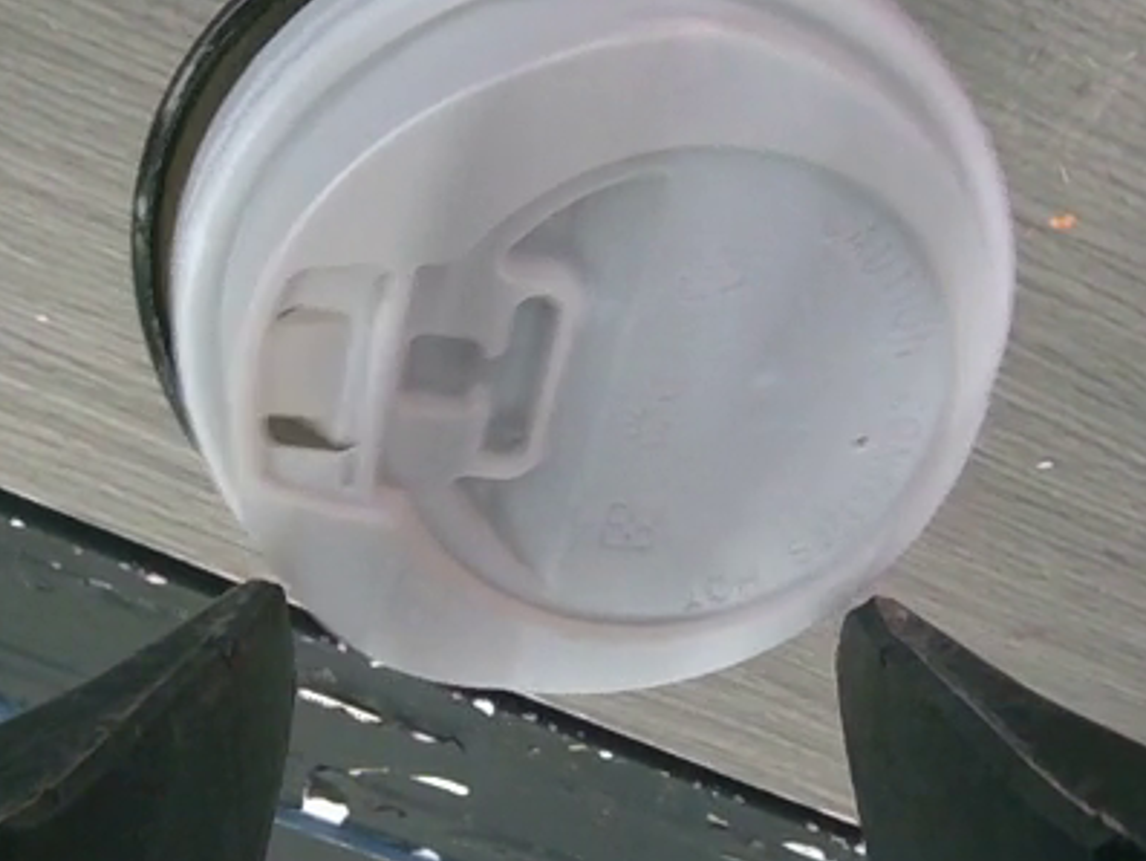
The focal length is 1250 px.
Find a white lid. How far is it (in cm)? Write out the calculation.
Position in the image: (590, 252)
Edges: (168, 296), (1008, 296)
Apparent span = 1008 − 168 = 840 px
Real span ≈ 8.5 cm
Distance = focal length × real span ÷ apparent span = 1250 × 8.5 ÷ 840 = 12.6 cm
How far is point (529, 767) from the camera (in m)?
0.306
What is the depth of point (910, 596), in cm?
26.7
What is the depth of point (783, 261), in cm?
12.0
